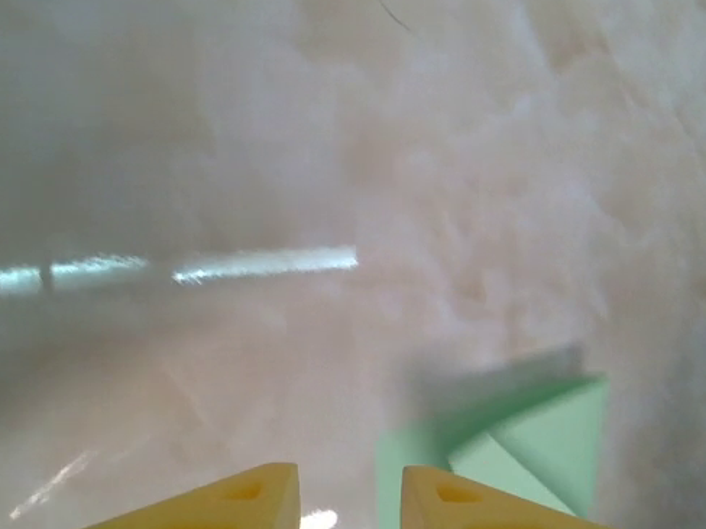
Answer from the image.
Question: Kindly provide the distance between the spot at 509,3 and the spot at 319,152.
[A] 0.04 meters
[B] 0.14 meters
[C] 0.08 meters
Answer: [C] 0.08 meters

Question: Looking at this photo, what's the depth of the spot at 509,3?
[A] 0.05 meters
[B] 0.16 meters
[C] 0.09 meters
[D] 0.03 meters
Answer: [B] 0.16 meters

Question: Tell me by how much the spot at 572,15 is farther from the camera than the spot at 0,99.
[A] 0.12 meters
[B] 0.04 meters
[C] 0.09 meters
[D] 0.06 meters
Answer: [C] 0.09 meters

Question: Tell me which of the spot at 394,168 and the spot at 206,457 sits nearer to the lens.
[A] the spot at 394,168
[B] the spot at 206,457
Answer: [B] the spot at 206,457

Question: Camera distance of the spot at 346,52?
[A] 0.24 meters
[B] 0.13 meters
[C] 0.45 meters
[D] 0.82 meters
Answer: [B] 0.13 meters

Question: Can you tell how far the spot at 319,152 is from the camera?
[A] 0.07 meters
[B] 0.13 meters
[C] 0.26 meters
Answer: [B] 0.13 meters

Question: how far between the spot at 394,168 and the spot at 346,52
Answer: 0.03 meters.

